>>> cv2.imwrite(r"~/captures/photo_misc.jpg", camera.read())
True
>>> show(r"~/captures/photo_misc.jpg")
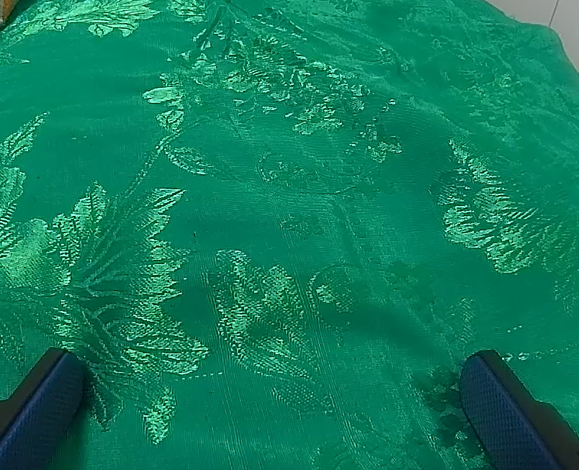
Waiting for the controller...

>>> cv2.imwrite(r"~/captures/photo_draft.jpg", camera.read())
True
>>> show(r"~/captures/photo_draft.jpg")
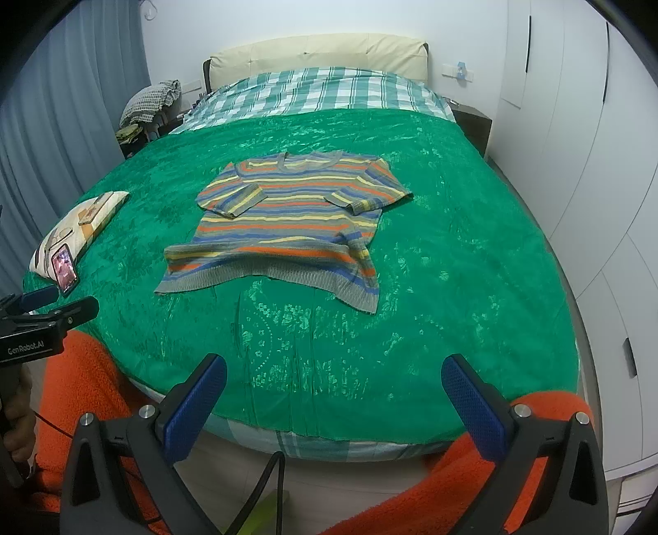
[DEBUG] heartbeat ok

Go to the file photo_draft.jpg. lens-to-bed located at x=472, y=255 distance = 37.4 cm
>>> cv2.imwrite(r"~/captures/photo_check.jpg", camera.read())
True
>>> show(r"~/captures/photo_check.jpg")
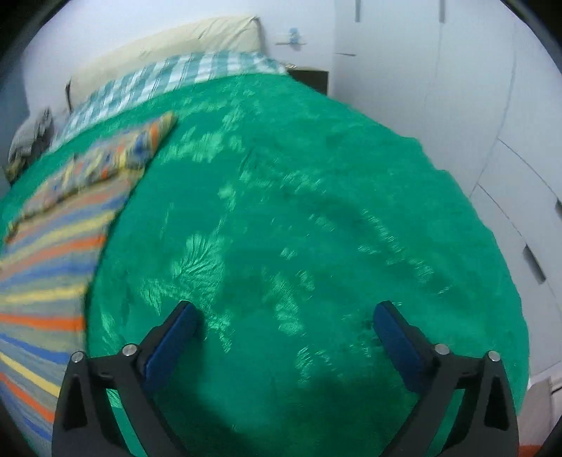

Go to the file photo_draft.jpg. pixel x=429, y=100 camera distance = 111.2 cm
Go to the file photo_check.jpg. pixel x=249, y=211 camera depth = 16.2 cm
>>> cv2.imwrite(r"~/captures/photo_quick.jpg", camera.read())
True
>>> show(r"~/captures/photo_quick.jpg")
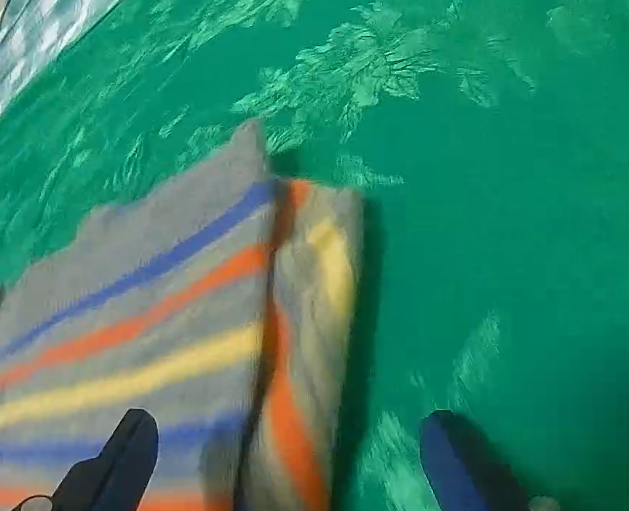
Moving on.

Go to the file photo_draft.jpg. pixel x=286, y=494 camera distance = 49.1 cm
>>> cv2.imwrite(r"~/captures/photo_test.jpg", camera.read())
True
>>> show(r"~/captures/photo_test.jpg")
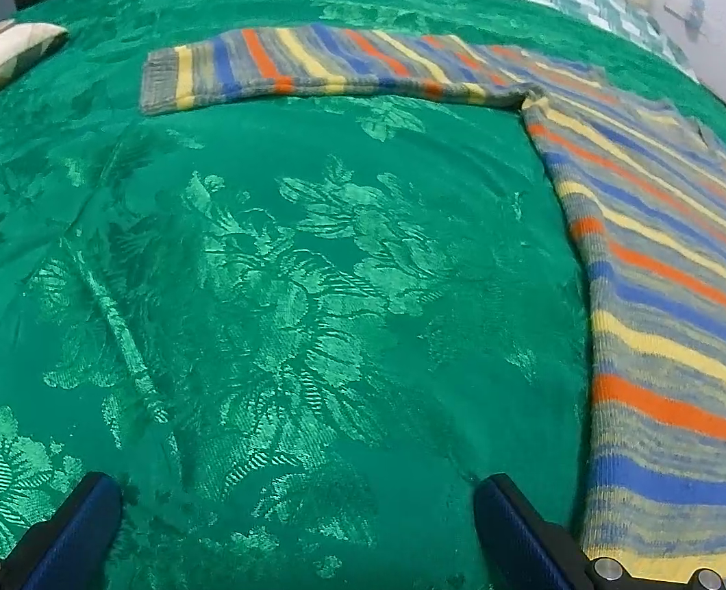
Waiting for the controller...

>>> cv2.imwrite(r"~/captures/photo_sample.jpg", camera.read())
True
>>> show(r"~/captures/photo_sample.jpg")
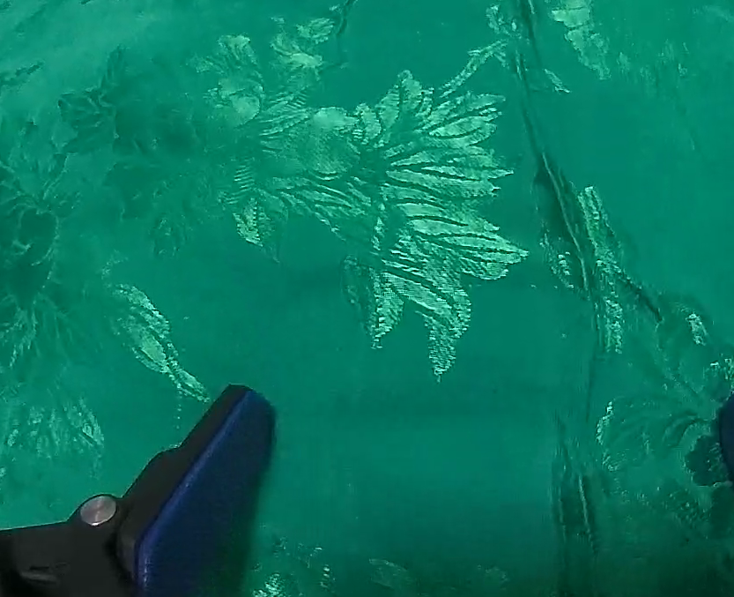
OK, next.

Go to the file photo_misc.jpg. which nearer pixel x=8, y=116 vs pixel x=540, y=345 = pixel x=540, y=345
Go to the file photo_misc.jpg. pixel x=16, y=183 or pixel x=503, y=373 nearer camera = pixel x=503, y=373
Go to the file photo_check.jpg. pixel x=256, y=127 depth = 26.2 cm
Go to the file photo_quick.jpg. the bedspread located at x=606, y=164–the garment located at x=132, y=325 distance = 19.6 cm
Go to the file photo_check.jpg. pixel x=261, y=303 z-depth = 11.7 cm
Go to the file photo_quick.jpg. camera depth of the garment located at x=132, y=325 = 18.4 cm
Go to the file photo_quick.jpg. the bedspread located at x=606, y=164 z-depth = 12.3 cm
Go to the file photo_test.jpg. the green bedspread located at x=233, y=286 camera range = 12.2 cm
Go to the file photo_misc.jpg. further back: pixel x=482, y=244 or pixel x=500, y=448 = pixel x=482, y=244
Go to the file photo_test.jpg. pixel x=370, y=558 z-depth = 8.2 cm
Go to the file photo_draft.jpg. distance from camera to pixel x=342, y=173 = 53.6 cm
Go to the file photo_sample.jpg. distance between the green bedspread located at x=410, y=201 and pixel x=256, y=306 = 4.6 cm
